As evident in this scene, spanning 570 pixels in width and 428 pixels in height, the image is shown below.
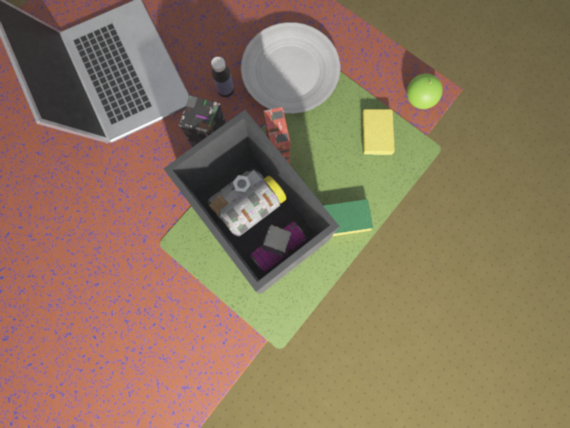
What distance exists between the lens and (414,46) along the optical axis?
2090mm

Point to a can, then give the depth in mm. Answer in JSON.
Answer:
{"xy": [271, 258], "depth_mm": 967}

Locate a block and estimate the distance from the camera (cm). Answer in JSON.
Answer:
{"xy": [218, 204], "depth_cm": 88.7}

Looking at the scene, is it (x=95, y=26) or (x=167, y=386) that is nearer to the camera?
(x=167, y=386)

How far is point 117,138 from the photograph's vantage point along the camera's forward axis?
1.071m

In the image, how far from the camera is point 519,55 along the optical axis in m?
2.082

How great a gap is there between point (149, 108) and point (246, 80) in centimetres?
25.6

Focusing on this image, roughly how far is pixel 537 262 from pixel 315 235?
4.467ft

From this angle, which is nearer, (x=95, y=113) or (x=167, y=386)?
(x=167, y=386)

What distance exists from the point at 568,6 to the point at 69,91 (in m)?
2.349

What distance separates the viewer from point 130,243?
3.375 feet

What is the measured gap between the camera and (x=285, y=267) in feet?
2.613

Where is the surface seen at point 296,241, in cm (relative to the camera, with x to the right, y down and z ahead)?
(2.7, 6.3, 97.7)

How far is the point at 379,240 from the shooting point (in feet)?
6.251

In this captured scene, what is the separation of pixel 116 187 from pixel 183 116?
304mm

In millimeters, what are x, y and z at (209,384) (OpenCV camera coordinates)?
(-170, 386, 967)

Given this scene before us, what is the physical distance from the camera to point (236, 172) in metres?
1.057

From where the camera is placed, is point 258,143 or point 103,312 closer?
point 258,143

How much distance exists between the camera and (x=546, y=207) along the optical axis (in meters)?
1.935
